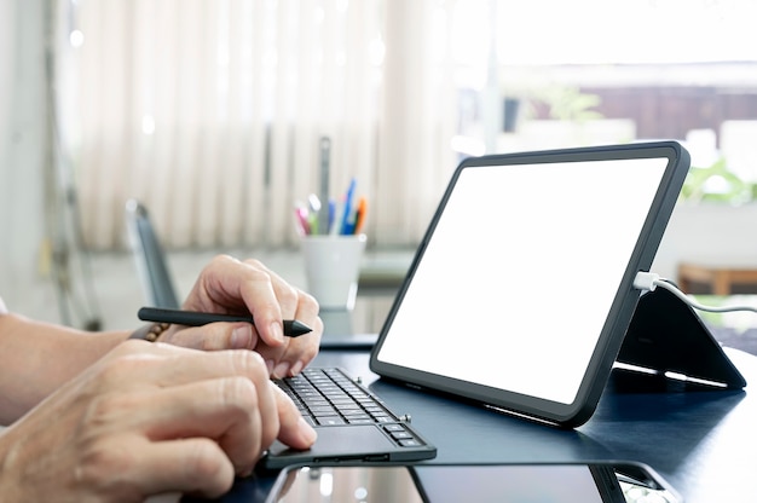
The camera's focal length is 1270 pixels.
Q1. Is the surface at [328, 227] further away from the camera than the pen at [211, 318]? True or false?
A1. true

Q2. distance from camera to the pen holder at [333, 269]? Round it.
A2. It's roughly 1.59 m from the lens.

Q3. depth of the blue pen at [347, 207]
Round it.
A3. The blue pen at [347, 207] sits about 1.67 m away.

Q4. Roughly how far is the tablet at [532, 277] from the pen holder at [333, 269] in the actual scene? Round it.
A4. My estimate is 0.65 m.

